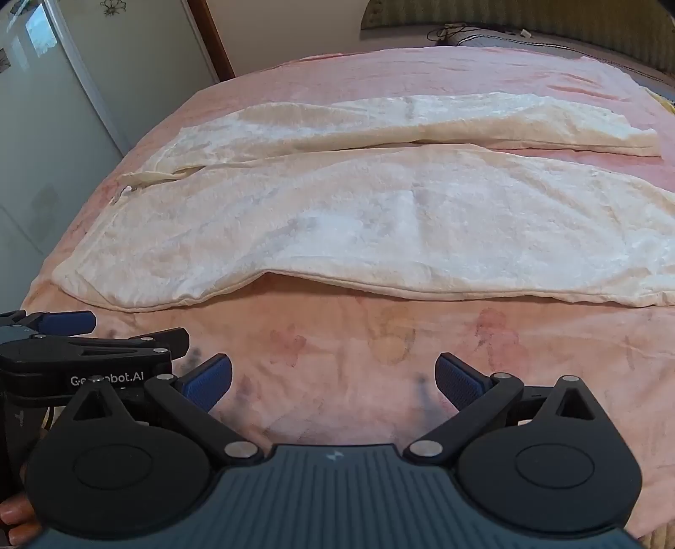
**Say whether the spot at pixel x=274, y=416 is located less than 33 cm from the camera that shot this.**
yes

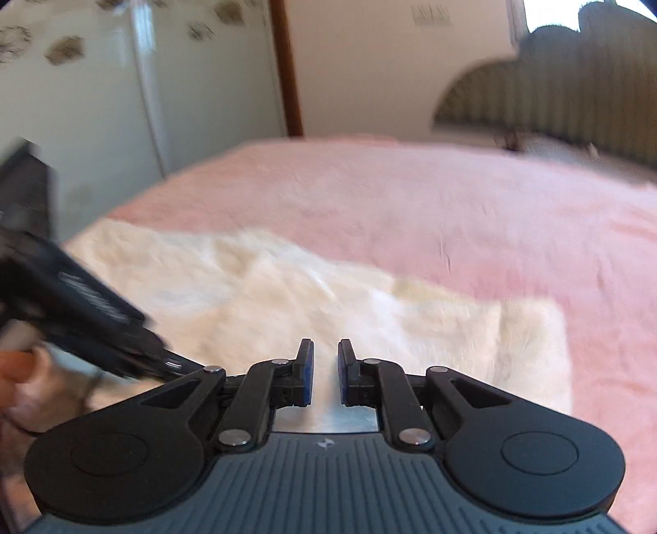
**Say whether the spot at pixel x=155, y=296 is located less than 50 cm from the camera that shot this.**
yes

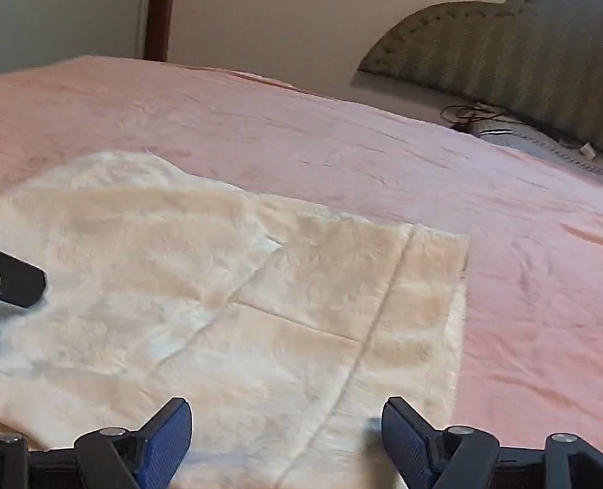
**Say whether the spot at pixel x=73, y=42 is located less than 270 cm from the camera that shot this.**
yes

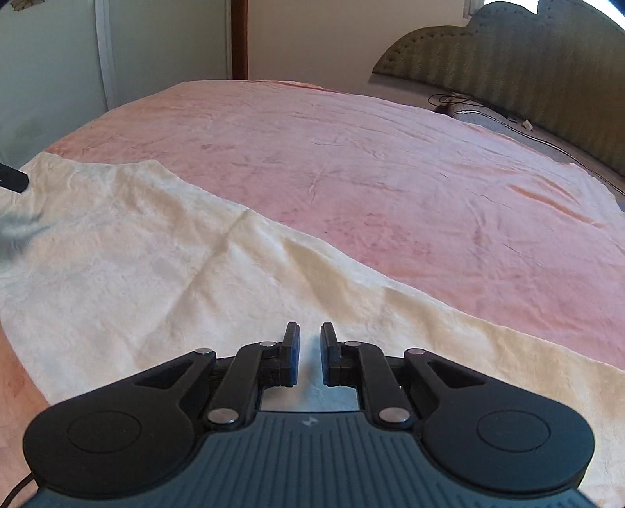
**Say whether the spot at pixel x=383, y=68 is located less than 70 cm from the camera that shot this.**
no

